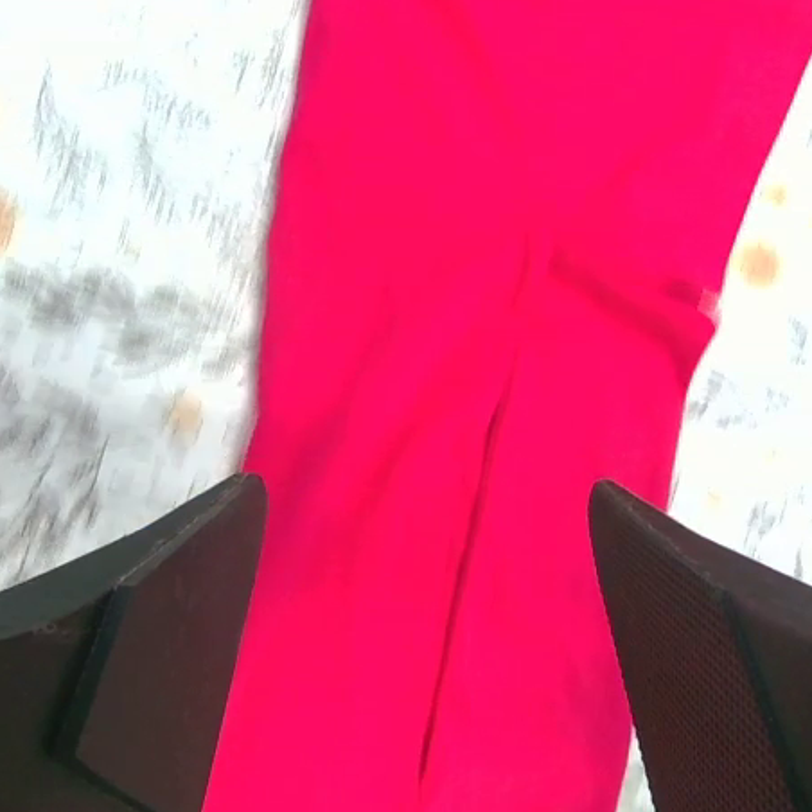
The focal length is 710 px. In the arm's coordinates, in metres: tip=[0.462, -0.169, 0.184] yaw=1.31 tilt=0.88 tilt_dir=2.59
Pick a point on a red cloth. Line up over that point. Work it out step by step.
Red cloth: pixel (523, 157)
Going straight down, the gripper lands at: (305, 432)
Error right in the picture ≈ 0.098 m
Error up in the picture ≈ 0.123 m
Picture right, in the arm's axes = (cos(yaw), sin(yaw)) = (cos(1.31), sin(1.31)) = (0.258, 0.966)
Picture up, in the arm's axes = (-sin(yaw), cos(yaw)) = (-0.966, 0.258)
Move = error right × picture right + error up × picture up = 0.098 × (0.258, 0.966) + 0.123 × (-0.966, 0.258) = (-0.094, 0.126) m
Goal = tip + move = (0.462, -0.169) + (-0.094, 0.126) = (0.368, -0.043) m
Length of the move = √((-0.094)² + 0.126²) = 0.157 m
Lined up to begin with (within 0.02 m)? 0.157 ≥ 0.02, so no
